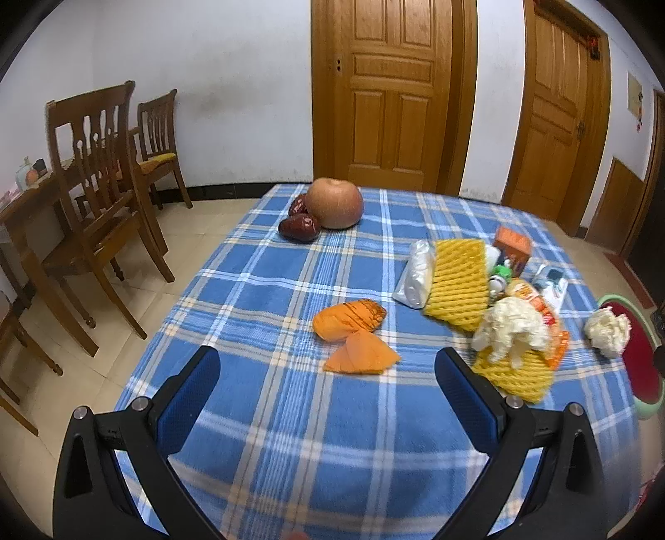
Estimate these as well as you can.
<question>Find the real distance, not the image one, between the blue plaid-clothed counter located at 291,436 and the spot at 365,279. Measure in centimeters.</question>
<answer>16.8 cm</answer>
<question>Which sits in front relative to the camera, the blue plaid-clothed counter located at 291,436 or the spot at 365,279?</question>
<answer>The blue plaid-clothed counter located at 291,436</answer>
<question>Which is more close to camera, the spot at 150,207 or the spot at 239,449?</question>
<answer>The spot at 239,449</answer>
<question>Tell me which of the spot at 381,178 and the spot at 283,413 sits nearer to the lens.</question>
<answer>The spot at 283,413</answer>
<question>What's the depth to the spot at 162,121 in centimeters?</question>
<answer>124.7 cm</answer>
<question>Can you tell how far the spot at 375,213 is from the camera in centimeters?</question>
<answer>37.2 cm</answer>
